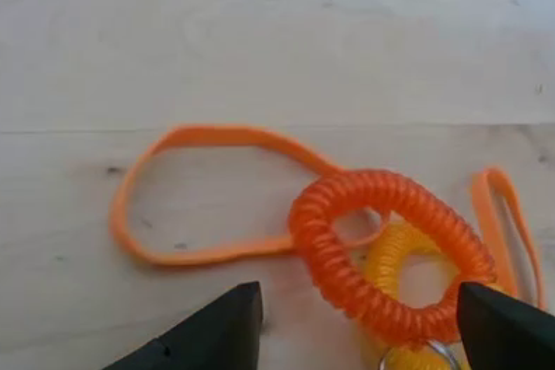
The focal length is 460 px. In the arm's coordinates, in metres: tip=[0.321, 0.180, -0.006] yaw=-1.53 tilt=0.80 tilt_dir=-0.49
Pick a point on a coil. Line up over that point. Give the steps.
Coil: pixel (388, 254)
Going straight down, the gripper lands at: (352, 298)
Gap right in the image: about 0.016 m
Gap up in the image: about 0.014 m
Image right, in the arm's axes = (cos(yaw), sin(yaw)) = (cos(-1.53), sin(-1.53)) = (0.041, -0.999)
Image up, in the arm's axes = (-sin(yaw), cos(yaw)) = (0.999, 0.041)
Move = gap right * image right + gap up * image up = 0.016 * (0.041, -0.999) + 0.014 * (0.999, 0.041) = (0.015, -0.015) m
Target = tip + move = (0.321, 0.180) + (0.015, -0.015) = (0.336, 0.165) m
Distance to move = sqrt(0.015^2 + (-0.015)^2) = 0.021 m
Lined up to begin with (within 0.02 m)? 0.021 >= 0.02, so no
